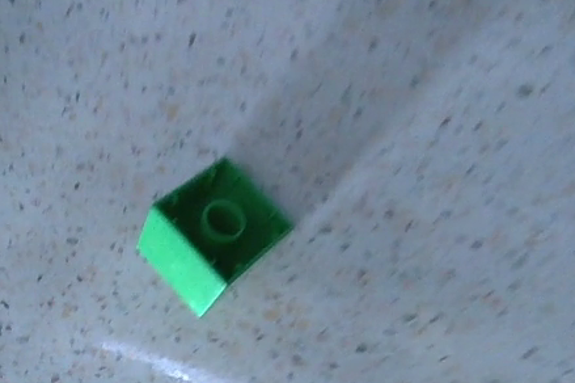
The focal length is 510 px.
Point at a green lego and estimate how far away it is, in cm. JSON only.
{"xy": [214, 226], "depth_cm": 15.2}
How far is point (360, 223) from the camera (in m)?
0.161
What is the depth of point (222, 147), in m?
0.171
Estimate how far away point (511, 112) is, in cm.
14.9
